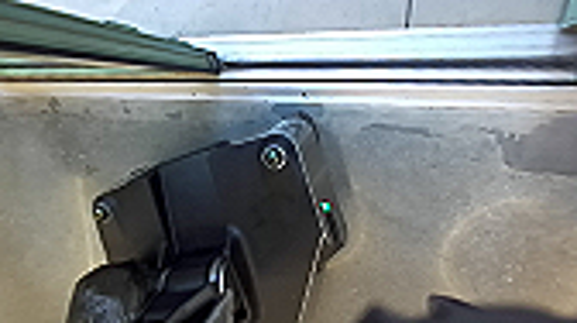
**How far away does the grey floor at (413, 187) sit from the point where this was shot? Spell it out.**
Eighty-nine centimetres.

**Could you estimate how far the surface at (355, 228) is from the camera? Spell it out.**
Ninety-seven centimetres.

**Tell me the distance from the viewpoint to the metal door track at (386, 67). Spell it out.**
Eighty-five centimetres.

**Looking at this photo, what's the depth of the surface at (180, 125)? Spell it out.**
One hundred four centimetres.

